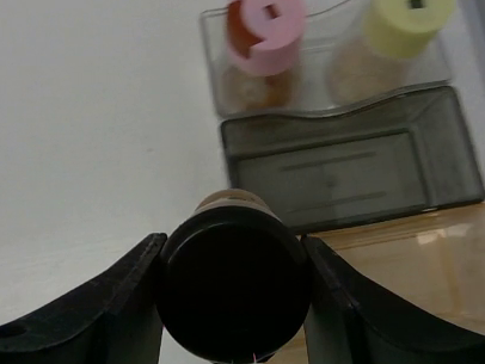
From the viewpoint of this shot, is the tray near (x=350, y=166) under 27 cm away? No
Which is the more faraway one, pixel (x=439, y=162) or the black-capped bottle near (x=232, y=305)? Pixel (x=439, y=162)
Is it the case that the pink-capped jar near (x=266, y=19) is closer to the camera than pixel (x=191, y=142)? Yes
